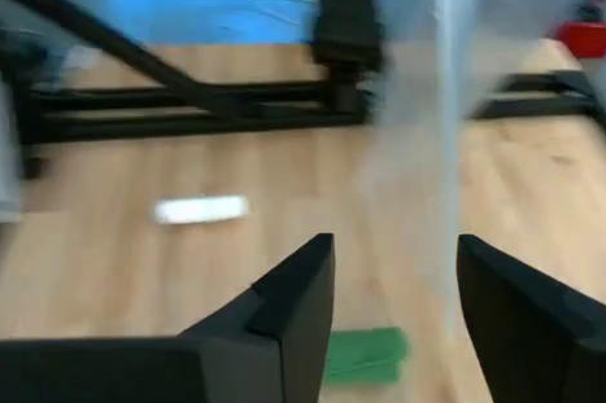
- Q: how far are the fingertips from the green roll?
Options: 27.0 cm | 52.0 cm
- 27.0 cm
